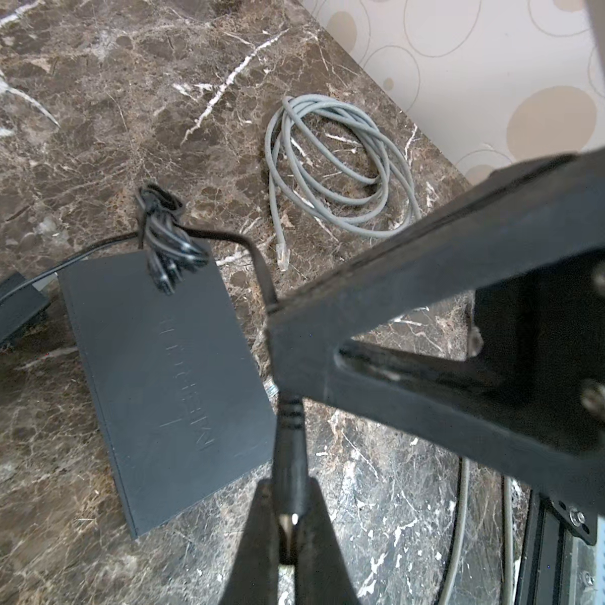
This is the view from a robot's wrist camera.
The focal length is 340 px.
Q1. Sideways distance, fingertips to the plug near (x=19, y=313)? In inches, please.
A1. left: 6.0

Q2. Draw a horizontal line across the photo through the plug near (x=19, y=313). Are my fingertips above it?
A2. no

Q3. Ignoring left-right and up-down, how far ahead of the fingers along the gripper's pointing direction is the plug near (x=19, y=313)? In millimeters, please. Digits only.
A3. 113

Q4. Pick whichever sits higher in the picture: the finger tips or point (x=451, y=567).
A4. the finger tips

